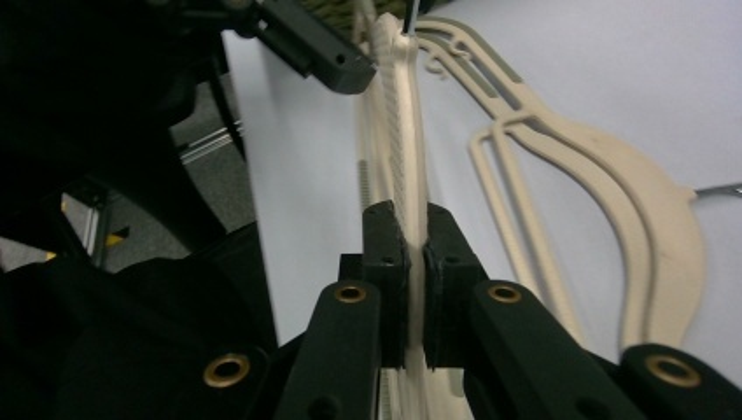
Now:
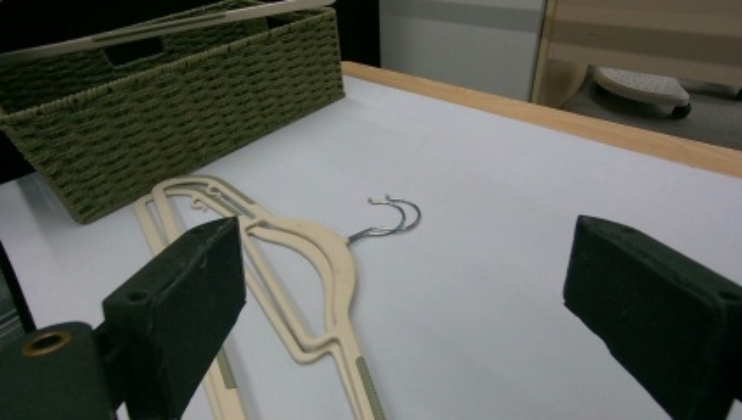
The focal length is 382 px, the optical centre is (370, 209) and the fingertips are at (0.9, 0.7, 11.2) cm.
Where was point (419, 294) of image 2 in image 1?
out of view
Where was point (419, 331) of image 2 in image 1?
out of view
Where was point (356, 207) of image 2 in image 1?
[712, 129]
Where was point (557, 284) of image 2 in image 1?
out of view
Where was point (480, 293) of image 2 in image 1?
out of view
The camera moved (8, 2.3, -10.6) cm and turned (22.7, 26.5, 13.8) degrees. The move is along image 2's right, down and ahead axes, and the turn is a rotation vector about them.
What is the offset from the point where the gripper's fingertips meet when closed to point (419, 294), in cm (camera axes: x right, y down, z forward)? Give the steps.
In image 1: out of view, so can't triangulate
Depth: about 28.1 cm
Right of the camera = (x - centre x) * depth / focal length = (419 - 370) * 28.1 / 382 = 3.6 cm
Down from the camera = (y - centre y) * depth / focal length = (294 - 209) * 28.1 / 382 = 6.3 cm
From the fingertips = (right, down, depth) - fingertips = (3.6, 6.3, 28.1) - (0.9, 0.7, 11.2) = (2.7, 5.6, 16.9) cm
If I closed now, would that point be between the fingertips? no
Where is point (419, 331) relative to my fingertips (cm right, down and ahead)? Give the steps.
In image 1: out of view, so can't triangulate
Depth: about 25.7 cm
Right of the camera = (x - centre x) * depth / focal length = (419 - 370) * 25.7 / 382 = 3.3 cm
Down from the camera = (y - centre y) * depth / focal length = (331 - 209) * 25.7 / 382 = 8.2 cm
From the fingertips = (right, down, depth) - fingertips = (3.3, 8.2, 25.7) - (0.9, 0.7, 11.2) = (2.4, 7.5, 14.5) cm
If I closed now, would that point be between the fingertips? no
